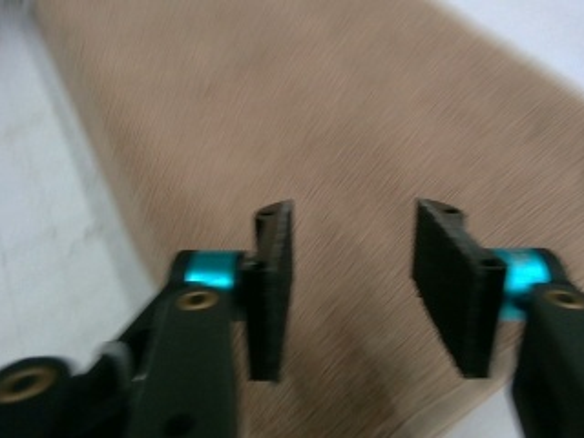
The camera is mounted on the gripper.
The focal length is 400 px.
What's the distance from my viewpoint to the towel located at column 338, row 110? 18.2 centimeters
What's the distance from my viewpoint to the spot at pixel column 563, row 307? 6.3 centimeters
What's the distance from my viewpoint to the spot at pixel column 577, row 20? 21.6 centimeters
